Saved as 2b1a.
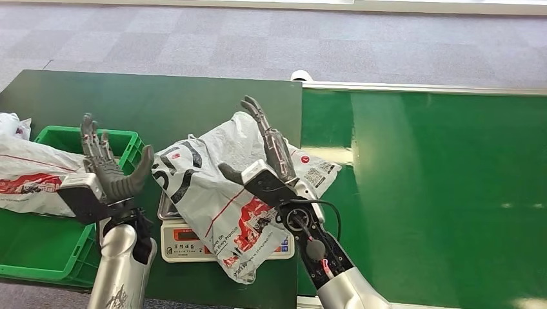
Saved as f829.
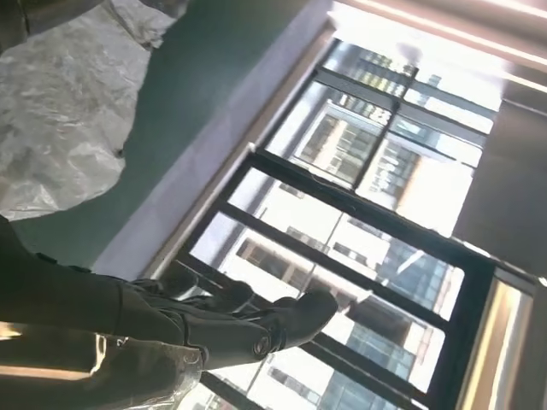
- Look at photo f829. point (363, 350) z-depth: 2.67 m
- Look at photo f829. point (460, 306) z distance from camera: 2.84 m
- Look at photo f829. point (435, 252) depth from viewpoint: 3.03 m
